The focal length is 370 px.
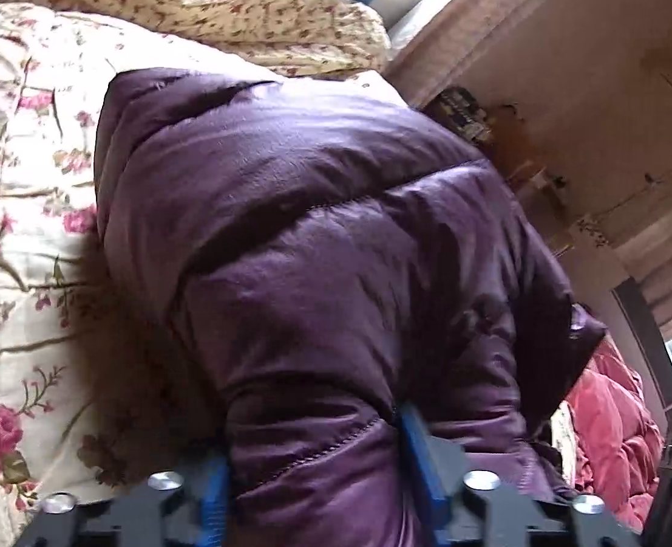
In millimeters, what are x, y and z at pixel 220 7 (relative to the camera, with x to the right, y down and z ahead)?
(-249, -609, 657)

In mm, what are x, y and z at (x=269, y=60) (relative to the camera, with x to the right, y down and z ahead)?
(-160, -545, 829)

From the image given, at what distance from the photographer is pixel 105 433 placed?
0.110 meters

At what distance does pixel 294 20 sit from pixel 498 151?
142.2cm

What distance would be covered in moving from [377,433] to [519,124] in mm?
2237

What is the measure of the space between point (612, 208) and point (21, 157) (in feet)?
10.004

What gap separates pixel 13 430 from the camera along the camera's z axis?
0.276 ft

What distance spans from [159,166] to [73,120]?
0.158 m

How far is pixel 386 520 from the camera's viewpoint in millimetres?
78

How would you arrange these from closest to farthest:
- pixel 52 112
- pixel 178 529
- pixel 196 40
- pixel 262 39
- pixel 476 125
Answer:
pixel 178 529 → pixel 52 112 → pixel 196 40 → pixel 262 39 → pixel 476 125

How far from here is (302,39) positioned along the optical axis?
884mm

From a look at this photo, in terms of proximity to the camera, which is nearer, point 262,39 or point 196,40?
point 196,40

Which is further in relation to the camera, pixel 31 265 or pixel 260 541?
pixel 31 265

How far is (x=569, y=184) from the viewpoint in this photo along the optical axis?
239.1cm

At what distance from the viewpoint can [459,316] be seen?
11.8cm

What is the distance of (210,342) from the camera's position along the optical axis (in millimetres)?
91

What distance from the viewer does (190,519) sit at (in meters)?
0.063

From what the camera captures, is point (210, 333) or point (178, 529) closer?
point (178, 529)

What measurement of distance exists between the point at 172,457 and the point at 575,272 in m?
2.828

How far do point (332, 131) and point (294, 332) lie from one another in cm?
6.7

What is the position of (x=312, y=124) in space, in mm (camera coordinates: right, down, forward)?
(-8, -50, 118)

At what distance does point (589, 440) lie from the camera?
64.5 cm

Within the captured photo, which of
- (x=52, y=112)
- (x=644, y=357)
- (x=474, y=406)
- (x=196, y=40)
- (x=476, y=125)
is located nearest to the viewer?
(x=474, y=406)
